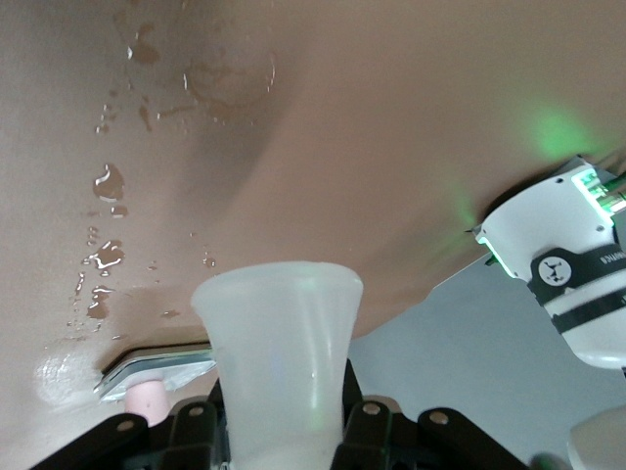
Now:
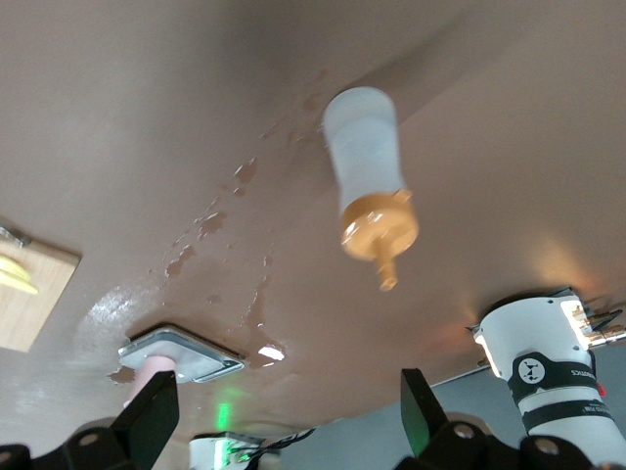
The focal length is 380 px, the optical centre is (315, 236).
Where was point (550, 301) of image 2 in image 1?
[559, 180]
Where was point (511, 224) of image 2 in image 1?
[506, 113]
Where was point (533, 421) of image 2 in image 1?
[566, 323]
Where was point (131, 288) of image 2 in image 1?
[62, 343]
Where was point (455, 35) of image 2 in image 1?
out of view
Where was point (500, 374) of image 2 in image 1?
[515, 275]
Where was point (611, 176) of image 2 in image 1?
out of view
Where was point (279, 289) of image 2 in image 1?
hidden
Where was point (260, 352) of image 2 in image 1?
hidden
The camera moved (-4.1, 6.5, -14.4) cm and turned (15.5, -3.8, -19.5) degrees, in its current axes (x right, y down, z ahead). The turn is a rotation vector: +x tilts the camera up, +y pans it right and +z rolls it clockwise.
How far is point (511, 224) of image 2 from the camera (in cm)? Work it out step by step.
Match in image 1: (506, 113)
Lens distortion: small
With the camera's turn undone = (506, 113) rotated by (-15.5, 3.8, 19.5) degrees = (546, 290)
Disparity in y = 290 - 224 = 66 px
Pixels from centre = 290 - 236 = 54 px
Depth = (focal length * move down - pixels from centre * move ahead) / disparity = (380 * 6.5 - 54 * (-14.4)) / 66 = (2470 - (-777.6)) / 66 = 3247.6 / 66 = 49.2 cm
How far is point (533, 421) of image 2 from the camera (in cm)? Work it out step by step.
Match in image 1: (566, 323)
Lens distortion: small
With the camera's turn undone = (566, 323) rotated by (-15.5, 3.8, 19.5) degrees = (572, 552)
Disparity in y = 552 - 421 = 131 px
Pixels from centre = 552 - 236 = 316 px
Depth = (focal length * move down - pixels from centre * move ahead) / disparity = (380 * 6.5 - 316 * (-14.4)) / 131 = (2470 - (-4550.4)) / 131 = 7020.4 / 131 = 53.6 cm
